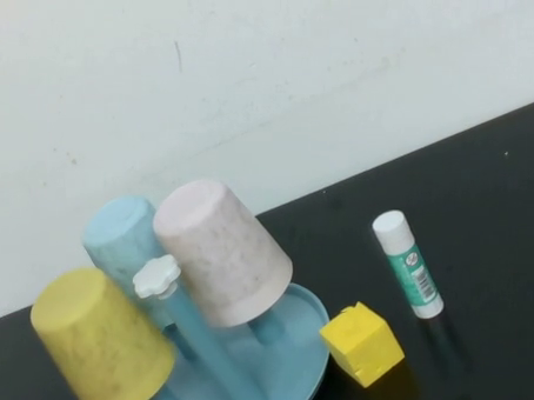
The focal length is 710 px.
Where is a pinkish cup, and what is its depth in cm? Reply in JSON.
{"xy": [224, 253], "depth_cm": 39.7}
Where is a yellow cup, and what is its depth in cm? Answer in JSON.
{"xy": [100, 339], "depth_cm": 36.3}
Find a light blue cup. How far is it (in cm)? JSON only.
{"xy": [117, 234], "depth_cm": 42.4}
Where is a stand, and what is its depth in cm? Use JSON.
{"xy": [306, 372], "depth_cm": 42.3}
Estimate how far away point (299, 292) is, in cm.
47.0
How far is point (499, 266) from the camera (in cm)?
41.8
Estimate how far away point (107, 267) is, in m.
0.434
